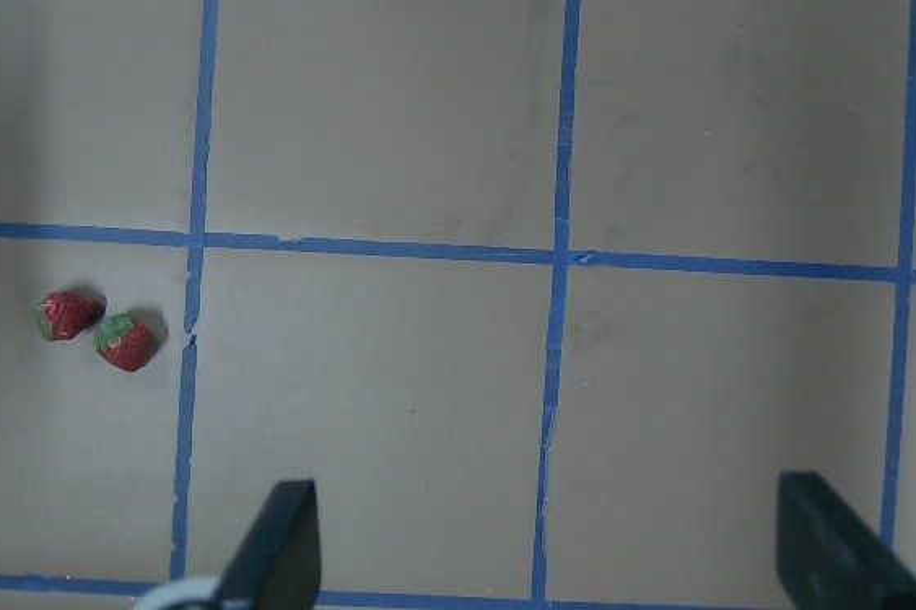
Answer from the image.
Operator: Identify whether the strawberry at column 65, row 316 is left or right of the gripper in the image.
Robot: Left.
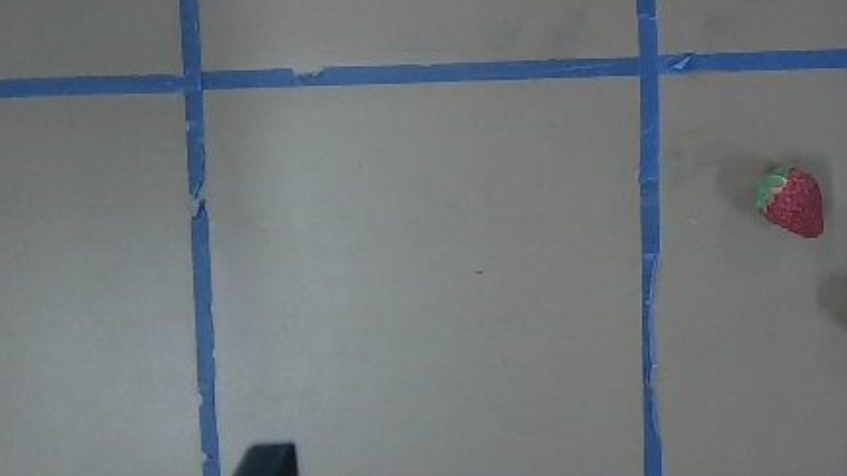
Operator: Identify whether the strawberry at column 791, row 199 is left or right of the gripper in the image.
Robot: Right.
